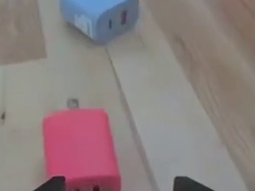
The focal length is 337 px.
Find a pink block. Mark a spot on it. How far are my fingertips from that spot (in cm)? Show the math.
Where the fingertips would meet: at (121, 189), depth ≈ 10.9 cm
Pink block: at (82, 159), depth ≈ 14.5 cm
Ahead = object depth - fingertip depth = 14.5 - 10.9 = 3.6 cm
Right of the fingertips ≈ -1.4 cm
Down from the fingertips ≈ -0.7 cm
Total distance = √(ahead² + right² + down²) = √(3.6² + (-1.4)² + (-0.7)²) = 3.9 cm
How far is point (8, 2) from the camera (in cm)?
29.0
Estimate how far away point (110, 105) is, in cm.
20.8
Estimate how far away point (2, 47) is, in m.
0.252
